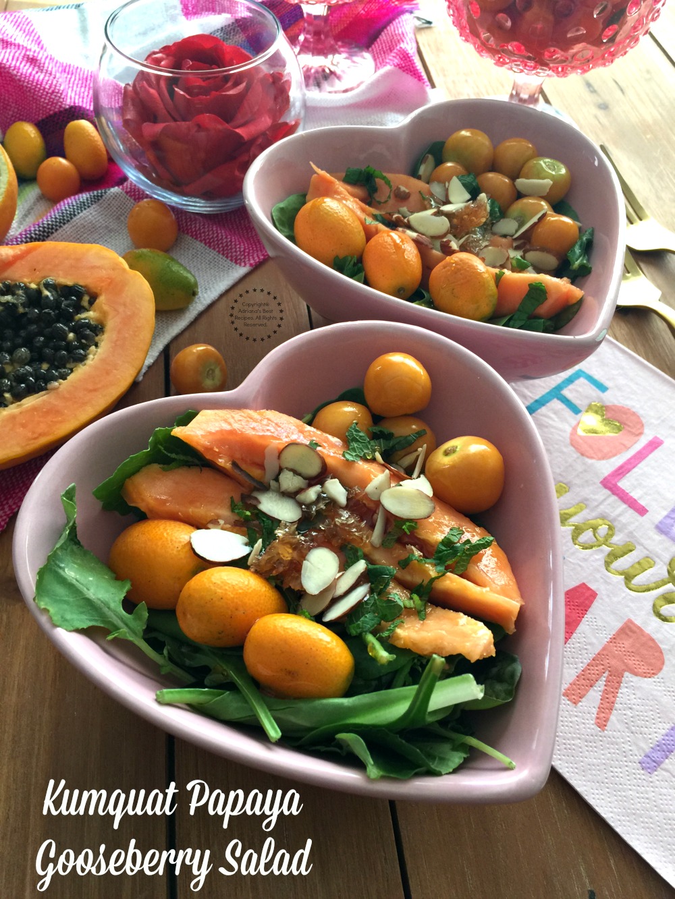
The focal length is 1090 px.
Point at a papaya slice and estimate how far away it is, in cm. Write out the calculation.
Pixel: (280, 431)
Edge pixels: (202, 412), (520, 603)
Size in the image = √((520 - 202)² + (603 - 412)²) = 371 px
Real size ≈ 12.0 cm
Distance = focal length × real size / size in the image = 1090 × 12.0 / 371 = 35.3 cm
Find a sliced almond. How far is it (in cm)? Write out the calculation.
Pixel: (219, 545)
Edge pixels: (190, 541), (250, 548)
Size in the image = √((250 - 190)² + (548 - 541)²) = 60 px
Real size ≈ 1.9 cm
Distance = focal length × real size / size in the image = 1090 × 1.9 / 60 = 34.5 cm
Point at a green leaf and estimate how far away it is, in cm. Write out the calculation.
Pixel: (327, 712)
Edge pixels: (159, 701), (480, 696)
Size in the image = √((480 - 159)² + (701 - 696)²) = 321 px
Real size ≈ 9.1 cm
Distance = focal length × real size / size in the image = 1090 × 9.1 / 321 = 30.9 cm
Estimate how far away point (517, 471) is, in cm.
35.8
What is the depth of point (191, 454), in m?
0.357
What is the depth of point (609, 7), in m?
0.468
